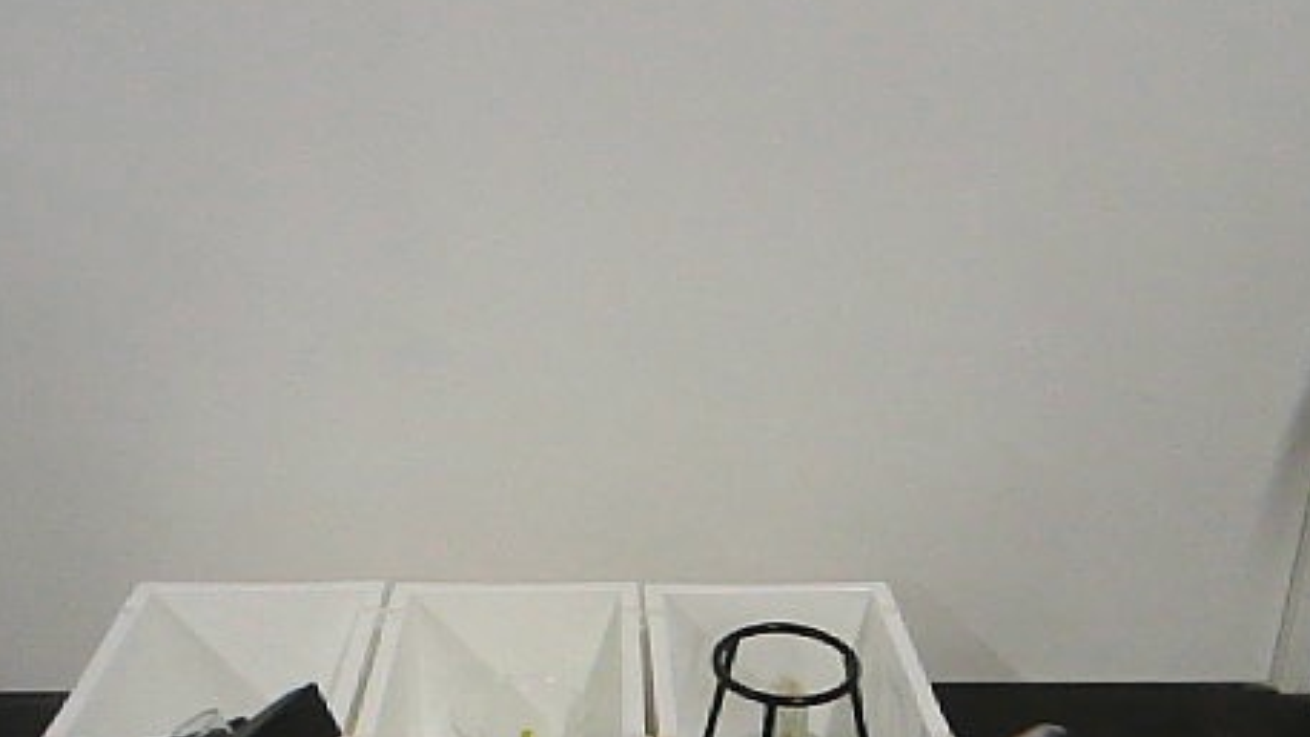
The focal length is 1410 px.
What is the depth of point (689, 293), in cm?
87.5
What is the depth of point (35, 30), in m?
0.807
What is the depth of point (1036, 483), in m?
0.928
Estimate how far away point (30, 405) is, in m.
0.903
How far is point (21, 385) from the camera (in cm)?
90.0
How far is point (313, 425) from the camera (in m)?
0.901
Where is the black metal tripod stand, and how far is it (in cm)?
(723, 655), 88.7 cm
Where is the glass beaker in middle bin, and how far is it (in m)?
(491, 732), 0.902 m
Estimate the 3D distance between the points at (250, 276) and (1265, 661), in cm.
73.6
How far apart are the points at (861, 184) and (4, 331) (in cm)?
53.7
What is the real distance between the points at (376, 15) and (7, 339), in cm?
30.9
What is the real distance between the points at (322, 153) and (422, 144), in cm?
5.9
